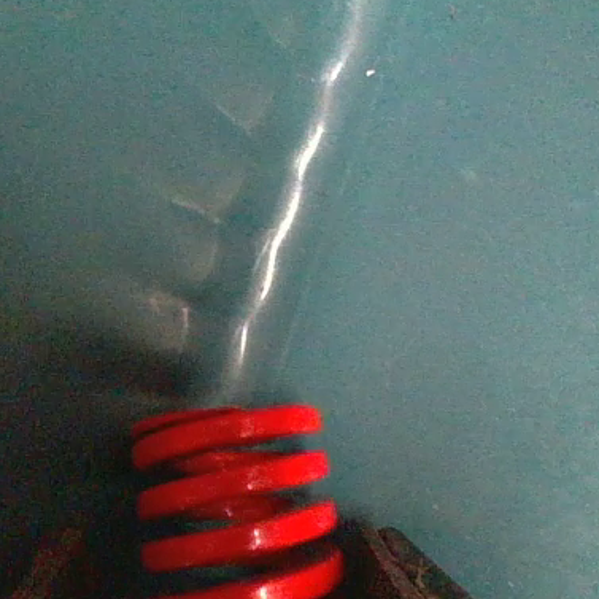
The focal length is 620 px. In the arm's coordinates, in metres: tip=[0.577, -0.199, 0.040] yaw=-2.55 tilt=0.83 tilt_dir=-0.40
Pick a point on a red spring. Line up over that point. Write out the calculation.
Red spring: at (269, 537)
Where the gripper would land: (218, 557)
Error right in the image ≈ 0.017 m
Error up in the image ≈ 0.005 m
Image right, in the arm's axes = (cos(yaw), sin(yaw)) = (cos(-2.55), sin(-2.55)) = (-0.830, -0.558)
Image up, in the arm's axes = (-sin(yaw), cos(yaw)) = (0.558, -0.830)
Move = error right * image right + error up * image up = 0.017 * (-0.830, -0.558) + 0.005 * (0.558, -0.830) = (-0.011, -0.014) m
Target = tip + move = (0.577, -0.199) + (-0.011, -0.014) = (0.566, -0.213) m
Distance to move = sqrt((-0.011)^2 + (-0.014)^2) = 0.018 m
Already lined up (within 0.02 m)? 0.018 < 0.02, so yes
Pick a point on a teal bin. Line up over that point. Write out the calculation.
Teal bin: at (391, 189)
Where the gripper would land: (218, 557)
Error right in the image ≈ 0.028 m
Error up in the image ≈ 0.057 m
Image right, in the arm's axes = (cos(yaw), sin(yaw)) = (cos(-2.55), sin(-2.55)) = (-0.830, -0.558)
Image up, in the arm's axes = (-sin(yaw), cos(yaw)) = (0.558, -0.830)
Move = error right * image right + error up * image up = 0.028 * (-0.830, -0.558) + 0.057 * (0.558, -0.830) = (0.009, -0.063) m
Target = tip + move = (0.577, -0.199) + (0.009, -0.063) = (0.586, -0.262) m
Distance to move = sqrt(0.009^2 + (-0.063)^2) = 0.064 m
Already lined up (within 0.02 m)? 0.064 >= 0.02, so no
